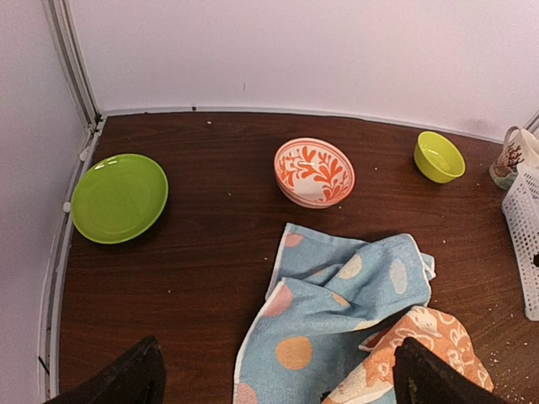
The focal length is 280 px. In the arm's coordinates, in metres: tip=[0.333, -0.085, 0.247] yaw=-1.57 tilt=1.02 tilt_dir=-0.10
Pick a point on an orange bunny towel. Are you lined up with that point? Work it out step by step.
Orange bunny towel: pixel (367, 374)
Where the gripper would land if lowered straight down: (245, 370)
Offset right in the picture ~ 0.118 m
Offset up in the picture ~ -0.010 m
Picture right, in the arm's axes = (cos(yaw), sin(yaw)) = (cos(-1.57), sin(-1.57)) = (0.001, -1.000)
Picture up, in the arm's axes = (-sin(yaw), cos(yaw)) = (1.000, 0.001)
Move = offset right * picture right + offset up * picture up = 0.118 * (0.001, -1.000) + (-0.010) * (1.000, 0.001) = (-0.010, -0.118) m
Target = tip + move = (0.333, -0.085) + (-0.010, -0.118) = (0.323, -0.203) m
Distance to move = sqrt((-0.010)**2 + (-0.118)**2) = 0.118 m
Lined up (within 0.02 m)? 0.118 >= 0.02, so no
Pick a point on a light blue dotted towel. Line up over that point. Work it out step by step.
Light blue dotted towel: pixel (338, 289)
Where the gripper would land if lowered straight down: (245, 370)
Offset right in the picture ~ 0.108 m
Offset up in the picture ~ 0.097 m
Picture right, in the arm's axes = (cos(yaw), sin(yaw)) = (cos(-1.57), sin(-1.57)) = (0.001, -1.000)
Picture up, in the arm's axes = (-sin(yaw), cos(yaw)) = (1.000, 0.001)
Move = offset right * picture right + offset up * picture up = 0.108 * (0.001, -1.000) + 0.097 * (1.000, 0.001) = (0.097, -0.108) m
Target = tip + move = (0.333, -0.085) + (0.097, -0.108) = (0.430, -0.193) m
Distance to move = sqrt(0.097**2 + (-0.108)**2) = 0.145 m
Lined up already (within 0.02 m)? 0.145 >= 0.02, so no
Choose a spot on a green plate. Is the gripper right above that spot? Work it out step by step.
Green plate: pixel (119, 199)
Where the gripper would land if lowered straight down: (245, 370)
Offset right in the picture ~ -0.199 m
Offset up in the picture ~ 0.208 m
Picture right, in the arm's axes = (cos(yaw), sin(yaw)) = (cos(-1.57), sin(-1.57)) = (0.001, -1.000)
Picture up, in the arm's axes = (-sin(yaw), cos(yaw)) = (1.000, 0.001)
Move = offset right * picture right + offset up * picture up = -0.199 * (0.001, -1.000) + 0.208 * (1.000, 0.001) = (0.208, 0.199) m
Target = tip + move = (0.333, -0.085) + (0.208, 0.199) = (0.541, 0.114) m
Distance to move = sqrt(0.208**2 + 0.199**2) = 0.288 m
Lined up (within 0.02 m)? 0.288 >= 0.02, so no
